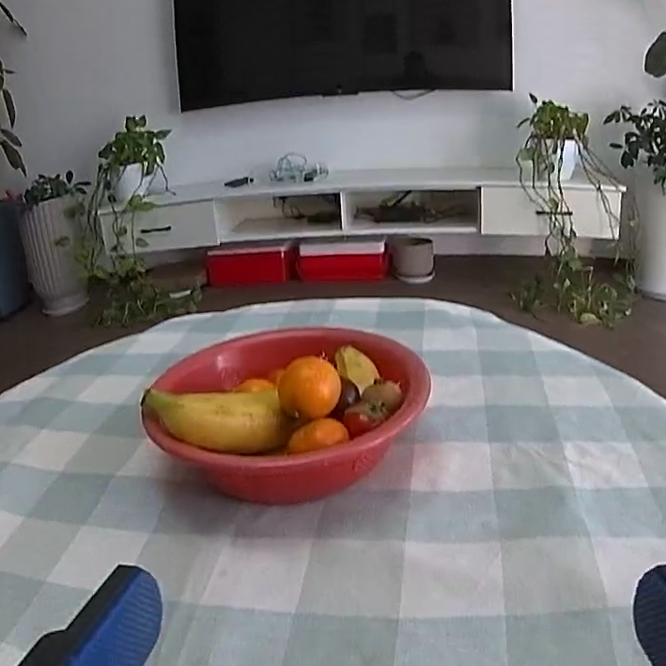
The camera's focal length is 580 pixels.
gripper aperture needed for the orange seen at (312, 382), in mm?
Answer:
Close to 38 mm.
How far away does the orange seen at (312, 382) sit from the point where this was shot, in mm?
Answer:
I'd estimate 340 mm.
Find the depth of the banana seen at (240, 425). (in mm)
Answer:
328 mm, roughly.
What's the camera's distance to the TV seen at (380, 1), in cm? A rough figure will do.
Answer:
Looks like 183 cm.
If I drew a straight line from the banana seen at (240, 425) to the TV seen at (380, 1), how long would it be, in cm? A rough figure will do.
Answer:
approx 217 cm
